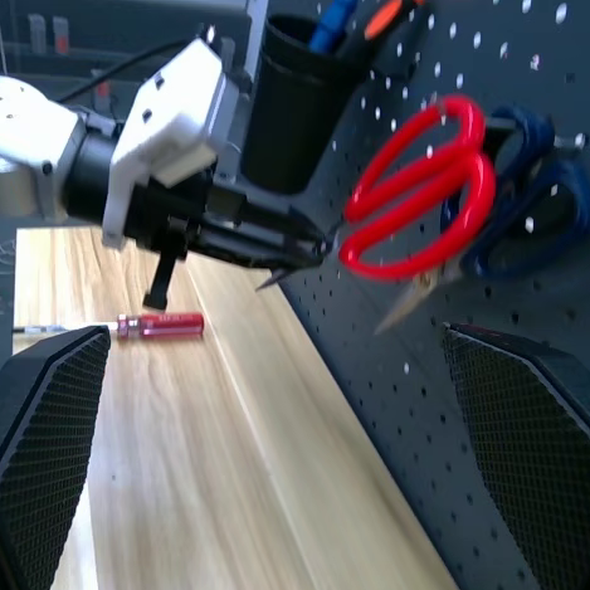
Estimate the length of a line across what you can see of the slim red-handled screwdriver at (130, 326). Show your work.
Actual size ~ 17.7 cm
Opposite edges: (13, 329), (203, 325)
Size in the image = sqrt((203 - 13)**2 + (329 - 325)**2) = 190 px
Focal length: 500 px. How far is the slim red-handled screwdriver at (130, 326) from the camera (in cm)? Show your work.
Depth = focal length * actual size / size in the image = 500 * 17.7 / 190 = 46.6 cm
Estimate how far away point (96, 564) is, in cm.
31.1
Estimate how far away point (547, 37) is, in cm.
23.3
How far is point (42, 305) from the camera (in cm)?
49.3
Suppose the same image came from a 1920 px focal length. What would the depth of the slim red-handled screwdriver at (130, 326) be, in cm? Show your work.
Depth = focal length * actual size / size in the image = 1920 * 17.7 / 190 = 178.9 cm
